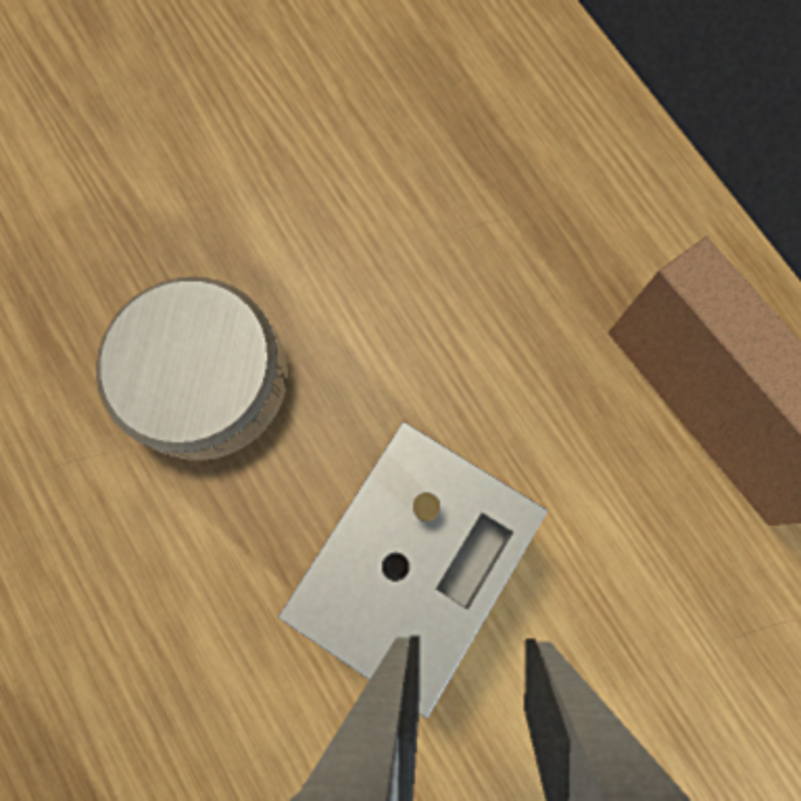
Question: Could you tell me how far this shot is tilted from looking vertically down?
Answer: 13 deg

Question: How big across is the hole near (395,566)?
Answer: 0.4 inches

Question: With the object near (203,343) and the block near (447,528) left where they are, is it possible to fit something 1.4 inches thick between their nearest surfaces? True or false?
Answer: true

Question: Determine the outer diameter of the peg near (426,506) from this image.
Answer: 0.4 inches

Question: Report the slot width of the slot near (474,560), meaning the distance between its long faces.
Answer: 0.6 inches

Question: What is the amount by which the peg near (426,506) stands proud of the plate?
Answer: 0.5 inches

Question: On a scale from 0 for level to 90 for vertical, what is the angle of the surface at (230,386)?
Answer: 0 deg

